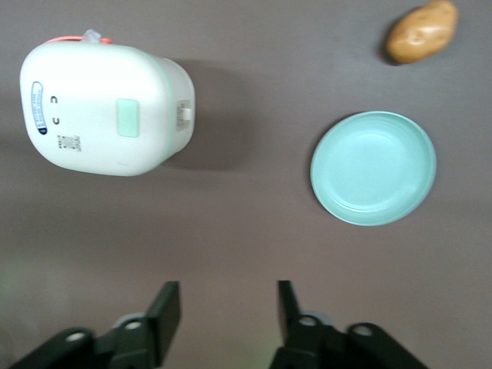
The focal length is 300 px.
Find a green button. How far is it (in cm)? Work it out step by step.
Location: (127, 108)
Endpoints: (127, 99), (127, 136)
Apparent span = 136 - 99 = 37 px
Actual span ≈ 4.3 cm
Distance from the camera = focal length × actual span / apparent span = 300 × 4.3 / 37 = 34.9 cm
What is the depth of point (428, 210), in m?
0.527
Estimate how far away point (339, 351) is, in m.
0.096
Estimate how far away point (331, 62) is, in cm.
47.4
